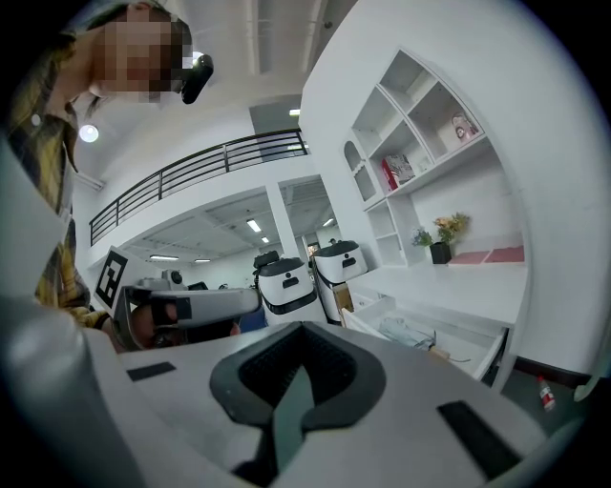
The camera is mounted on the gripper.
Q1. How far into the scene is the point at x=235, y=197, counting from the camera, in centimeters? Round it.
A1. 225 centimeters

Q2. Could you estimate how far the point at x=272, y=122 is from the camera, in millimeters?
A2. 3371 millimeters

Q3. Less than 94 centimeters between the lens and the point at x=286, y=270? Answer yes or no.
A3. no

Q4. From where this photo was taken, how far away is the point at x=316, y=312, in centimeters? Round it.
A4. 144 centimeters

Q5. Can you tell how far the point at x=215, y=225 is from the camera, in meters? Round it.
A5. 3.08 meters

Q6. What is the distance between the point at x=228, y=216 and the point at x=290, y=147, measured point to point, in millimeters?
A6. 2169 millimeters

